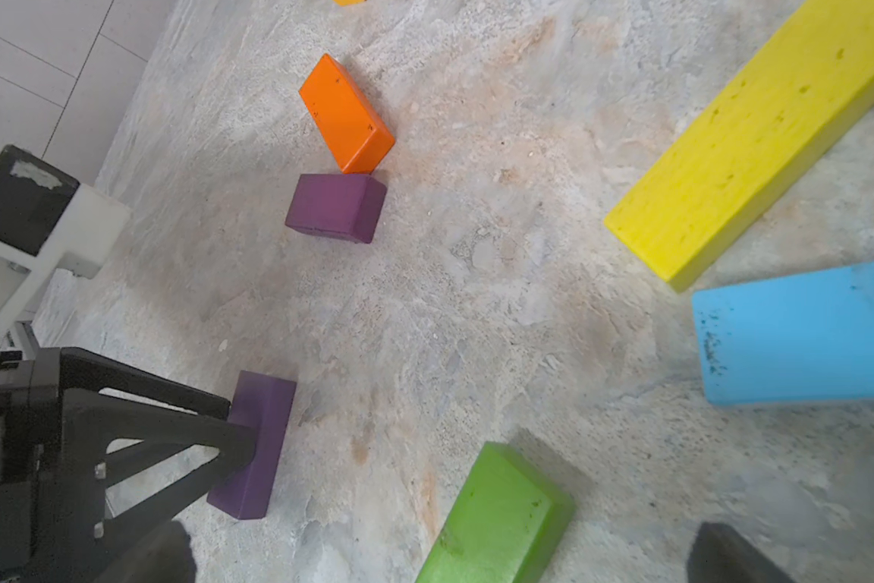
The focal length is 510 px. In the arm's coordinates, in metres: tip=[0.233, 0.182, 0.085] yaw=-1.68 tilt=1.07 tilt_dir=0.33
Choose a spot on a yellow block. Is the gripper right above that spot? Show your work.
Yellow block: pixel (865, 27)
Where the gripper would land: (603, 538)
Offset right in the image ≈ 0.094 m
Offset up in the image ≈ 0.113 m
Image right, in the arm's axes = (cos(yaw), sin(yaw)) = (cos(-1.68), sin(-1.68)) = (-0.109, -0.994)
Image up, in the arm's axes = (-sin(yaw), cos(yaw)) = (0.994, -0.109)
Move = offset right × image right + offset up × image up = 0.094 × (-0.109, -0.994) + 0.113 × (0.994, -0.109) = (0.102, -0.106) m
New position = tip + move = (0.233, 0.182) + (0.102, -0.106) = (0.335, 0.076) m
Length of the move = √(0.102² + (-0.106)²) = 0.147 m
Lined up (within 0.02 m)? 0.147 ≥ 0.02, so no
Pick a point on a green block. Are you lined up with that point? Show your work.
Green block: pixel (510, 512)
Where the gripper would land: (603, 538)
Offset right in the image ≈ -0.024 m
Offset up in the image ≈ 0.006 m
Image right, in the arm's axes = (cos(yaw), sin(yaw)) = (cos(-1.68), sin(-1.68)) = (-0.109, -0.994)
Image up, in the arm's axes = (-sin(yaw), cos(yaw)) = (0.994, -0.109)
Move = offset right × image right + offset up × image up = -0.024 × (-0.109, -0.994) + 0.006 × (0.994, -0.109) = (0.009, 0.023) m
New position = tip + move = (0.233, 0.182) + (0.009, 0.023) = (0.242, 0.205) m
Length of the move = √(0.009² + 0.023²) = 0.025 m
Lined up (within 0.02 m)? 0.025 ≥ 0.02, so no
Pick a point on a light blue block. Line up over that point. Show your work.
Light blue block: pixel (850, 347)
Where the gripper would land: (603, 538)
Offset right in the image ≈ 0.069 m
Offset up in the image ≈ 0.038 m
Image right, in the arm's axes = (cos(yaw), sin(yaw)) = (cos(-1.68), sin(-1.68)) = (-0.109, -0.994)
Image up, in the arm's axes = (-sin(yaw), cos(yaw)) = (0.994, -0.109)
Move = offset right × image right + offset up × image up = 0.069 × (-0.109, -0.994) + 0.038 × (0.994, -0.109) = (0.030, -0.073) m
New position = tip + move = (0.233, 0.182) + (0.030, -0.073) = (0.263, 0.109) m
Length of the move = √(0.030² + (-0.073)²) = 0.079 m
Already lined up (within 0.02 m)? 0.079 ≥ 0.02, so no
